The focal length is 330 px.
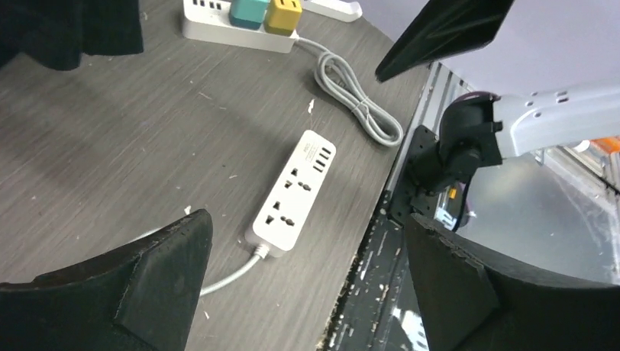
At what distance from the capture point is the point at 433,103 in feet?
2.010

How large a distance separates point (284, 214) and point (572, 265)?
21.82 inches

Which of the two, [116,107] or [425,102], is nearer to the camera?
[116,107]

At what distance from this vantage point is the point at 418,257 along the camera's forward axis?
0.419 ft

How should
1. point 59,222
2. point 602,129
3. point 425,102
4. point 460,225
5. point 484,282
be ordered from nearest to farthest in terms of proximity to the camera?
point 484,282
point 59,222
point 602,129
point 460,225
point 425,102

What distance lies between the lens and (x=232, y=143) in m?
0.402

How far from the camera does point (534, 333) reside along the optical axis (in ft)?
0.204

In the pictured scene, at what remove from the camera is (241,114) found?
0.425 meters

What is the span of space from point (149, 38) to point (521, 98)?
1.485 ft

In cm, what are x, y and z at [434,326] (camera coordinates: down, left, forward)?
(5.2, -4.3, 11.2)

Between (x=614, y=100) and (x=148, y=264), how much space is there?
41.7cm

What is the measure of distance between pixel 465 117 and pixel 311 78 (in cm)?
22.9

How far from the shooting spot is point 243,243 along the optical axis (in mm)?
355

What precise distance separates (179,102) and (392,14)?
0.455 meters

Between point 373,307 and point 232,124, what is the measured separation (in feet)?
0.918

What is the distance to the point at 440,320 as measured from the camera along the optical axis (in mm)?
106

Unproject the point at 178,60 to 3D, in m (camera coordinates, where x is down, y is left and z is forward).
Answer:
(-0.146, 0.168, 0.420)

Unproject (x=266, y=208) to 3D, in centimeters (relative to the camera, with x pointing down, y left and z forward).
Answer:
(3.5, 4.6, 35.0)

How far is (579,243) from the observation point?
2.017ft

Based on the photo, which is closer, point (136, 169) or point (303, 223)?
point (136, 169)

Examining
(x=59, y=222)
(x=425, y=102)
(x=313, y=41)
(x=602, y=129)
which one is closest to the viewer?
(x=59, y=222)

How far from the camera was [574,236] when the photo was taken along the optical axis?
2.023 feet

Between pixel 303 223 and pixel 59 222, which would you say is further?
pixel 303 223
